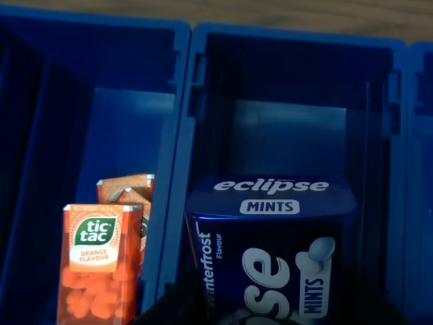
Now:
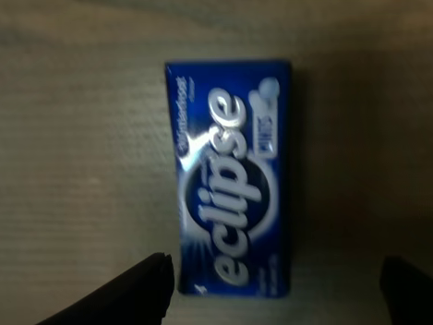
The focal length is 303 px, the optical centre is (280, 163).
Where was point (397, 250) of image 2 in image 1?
out of view
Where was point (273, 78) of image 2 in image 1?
moved
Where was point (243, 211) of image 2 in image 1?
out of view
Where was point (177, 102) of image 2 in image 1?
moved
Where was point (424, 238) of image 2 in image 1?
out of view
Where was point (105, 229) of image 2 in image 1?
out of view
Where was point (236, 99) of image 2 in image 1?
moved
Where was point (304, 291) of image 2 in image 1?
out of view
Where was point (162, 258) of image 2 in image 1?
on the gripper
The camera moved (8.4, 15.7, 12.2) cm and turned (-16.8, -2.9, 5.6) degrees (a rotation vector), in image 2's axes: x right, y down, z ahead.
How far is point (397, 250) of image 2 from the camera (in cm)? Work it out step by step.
Same point in image 1: out of view, so can't triangulate
Estimated depth ≈ 11.8 cm
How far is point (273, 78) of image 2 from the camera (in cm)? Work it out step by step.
Same point in image 1: it moved, so can't triangulate
Estimated depth ≈ 8.9 cm
